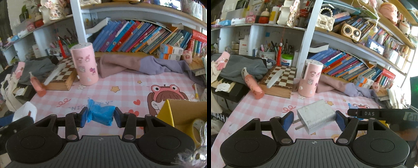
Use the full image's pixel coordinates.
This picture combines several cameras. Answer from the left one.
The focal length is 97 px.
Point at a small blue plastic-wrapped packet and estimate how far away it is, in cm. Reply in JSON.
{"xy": [101, 113], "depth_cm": 12.5}
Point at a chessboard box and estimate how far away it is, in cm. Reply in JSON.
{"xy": [62, 75], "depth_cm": 40.7}
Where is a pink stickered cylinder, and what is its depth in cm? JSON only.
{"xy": [85, 66], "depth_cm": 34.0}
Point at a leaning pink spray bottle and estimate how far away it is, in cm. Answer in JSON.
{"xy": [37, 86], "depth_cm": 36.8}
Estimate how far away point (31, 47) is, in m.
0.810
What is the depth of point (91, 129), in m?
0.254
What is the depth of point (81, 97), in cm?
35.4
